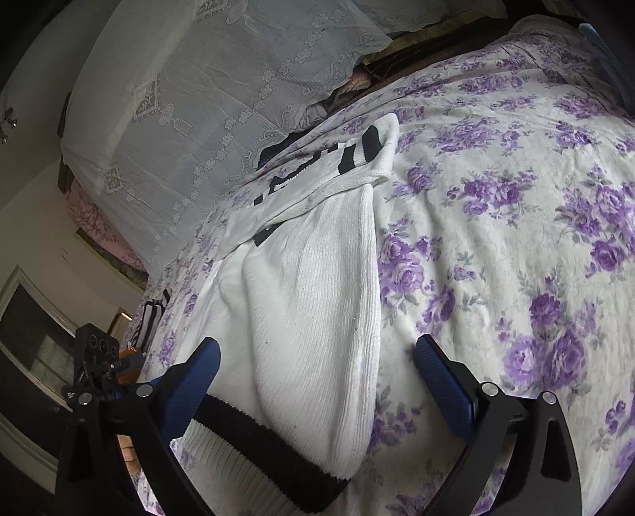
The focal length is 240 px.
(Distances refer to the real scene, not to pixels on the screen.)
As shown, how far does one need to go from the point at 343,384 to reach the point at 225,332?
6.15 inches

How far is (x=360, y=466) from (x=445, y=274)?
0.11m

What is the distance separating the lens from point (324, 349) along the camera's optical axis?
14.5cm

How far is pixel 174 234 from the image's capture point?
1031 millimetres

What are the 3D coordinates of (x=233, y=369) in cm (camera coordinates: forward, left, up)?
(18.6, 7.2, -8.3)

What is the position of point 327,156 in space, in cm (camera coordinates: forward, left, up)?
(36.7, -1.2, 18.2)

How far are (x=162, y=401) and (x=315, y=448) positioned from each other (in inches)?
3.16

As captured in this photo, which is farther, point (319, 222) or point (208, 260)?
point (208, 260)

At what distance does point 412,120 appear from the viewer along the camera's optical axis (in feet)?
0.91

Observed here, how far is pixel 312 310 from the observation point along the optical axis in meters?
0.17

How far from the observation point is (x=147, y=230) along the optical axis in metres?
1.02

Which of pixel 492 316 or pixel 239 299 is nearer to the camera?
pixel 492 316

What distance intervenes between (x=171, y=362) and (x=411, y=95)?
1.910ft

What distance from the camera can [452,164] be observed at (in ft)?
0.57

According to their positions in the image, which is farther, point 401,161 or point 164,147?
point 164,147

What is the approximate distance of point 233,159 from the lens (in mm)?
800

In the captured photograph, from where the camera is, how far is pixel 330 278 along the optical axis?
18.9cm
